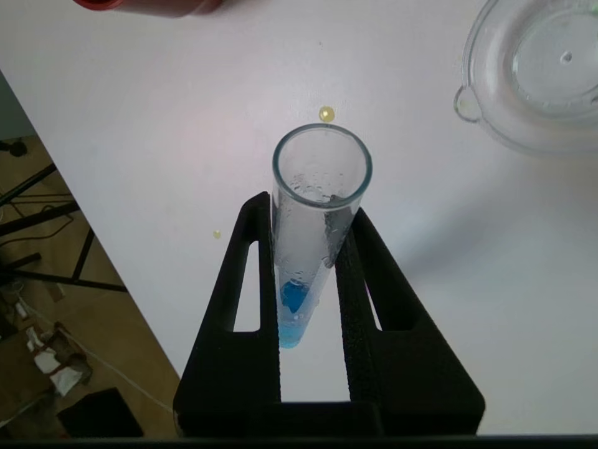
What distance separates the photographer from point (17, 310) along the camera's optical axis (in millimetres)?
2213

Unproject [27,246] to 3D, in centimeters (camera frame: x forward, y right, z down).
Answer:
(193.1, -138.3, 11.0)

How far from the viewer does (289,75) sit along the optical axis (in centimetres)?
27.6

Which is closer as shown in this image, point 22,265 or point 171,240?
point 171,240

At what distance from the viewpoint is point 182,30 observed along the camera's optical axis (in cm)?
29.9

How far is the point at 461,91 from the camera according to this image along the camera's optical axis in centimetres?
20.1

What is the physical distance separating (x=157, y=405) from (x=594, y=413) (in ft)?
6.523

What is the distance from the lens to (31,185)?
1.188 meters

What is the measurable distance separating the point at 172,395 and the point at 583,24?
195.5 centimetres

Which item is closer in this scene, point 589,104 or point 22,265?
point 589,104

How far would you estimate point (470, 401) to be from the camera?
6.9 centimetres

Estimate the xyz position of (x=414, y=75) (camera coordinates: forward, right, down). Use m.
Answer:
(0.244, 0.068, -0.089)

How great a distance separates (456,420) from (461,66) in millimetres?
216

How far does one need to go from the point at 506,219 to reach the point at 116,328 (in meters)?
1.925

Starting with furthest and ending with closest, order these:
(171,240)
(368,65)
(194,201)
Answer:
(171,240) > (194,201) > (368,65)

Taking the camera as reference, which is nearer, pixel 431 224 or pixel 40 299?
pixel 431 224

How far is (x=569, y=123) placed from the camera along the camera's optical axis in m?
0.221

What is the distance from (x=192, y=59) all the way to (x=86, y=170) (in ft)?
0.584

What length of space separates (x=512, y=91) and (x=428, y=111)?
4.4 cm

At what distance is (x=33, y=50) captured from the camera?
1.220ft

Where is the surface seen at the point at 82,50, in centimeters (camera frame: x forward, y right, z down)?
(34.6, -19.6, -15.8)

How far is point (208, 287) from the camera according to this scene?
371 millimetres

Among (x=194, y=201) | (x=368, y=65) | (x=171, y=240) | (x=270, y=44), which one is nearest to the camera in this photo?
(x=368, y=65)
